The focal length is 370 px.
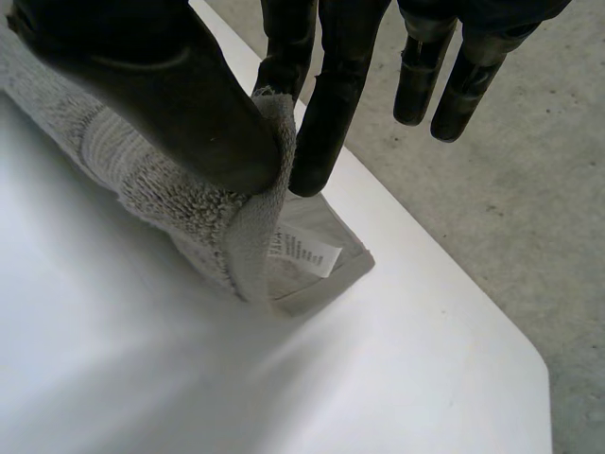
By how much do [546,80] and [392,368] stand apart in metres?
0.490

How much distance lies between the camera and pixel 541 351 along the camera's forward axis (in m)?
0.606

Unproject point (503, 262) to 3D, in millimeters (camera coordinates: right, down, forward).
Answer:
(340, 64, 618)

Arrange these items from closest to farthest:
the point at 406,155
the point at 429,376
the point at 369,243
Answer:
the point at 429,376
the point at 369,243
the point at 406,155

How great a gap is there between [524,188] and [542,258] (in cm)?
11.5

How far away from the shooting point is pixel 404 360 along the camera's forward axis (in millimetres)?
367

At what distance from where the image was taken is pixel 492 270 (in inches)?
24.75

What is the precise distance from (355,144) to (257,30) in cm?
34.4

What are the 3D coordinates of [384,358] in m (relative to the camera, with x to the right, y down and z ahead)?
(0.081, 0.128, 0.352)

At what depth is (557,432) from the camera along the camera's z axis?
0.611 m

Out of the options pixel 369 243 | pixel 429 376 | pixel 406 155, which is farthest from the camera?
pixel 406 155

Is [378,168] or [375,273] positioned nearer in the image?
[375,273]

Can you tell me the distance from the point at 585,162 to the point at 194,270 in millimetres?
573

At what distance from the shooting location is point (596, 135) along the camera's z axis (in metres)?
0.528

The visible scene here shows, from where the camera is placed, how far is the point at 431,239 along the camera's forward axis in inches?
25.87

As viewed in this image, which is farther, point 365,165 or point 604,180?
point 365,165

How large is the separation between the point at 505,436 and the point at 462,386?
0.203 feet

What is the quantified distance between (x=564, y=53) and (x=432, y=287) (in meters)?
0.389

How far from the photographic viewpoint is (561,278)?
577 millimetres

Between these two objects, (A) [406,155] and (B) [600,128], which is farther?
(A) [406,155]

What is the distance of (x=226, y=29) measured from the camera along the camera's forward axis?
816 millimetres

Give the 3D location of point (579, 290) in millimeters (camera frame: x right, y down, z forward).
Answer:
(430, 102, 565)

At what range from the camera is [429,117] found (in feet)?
2.117
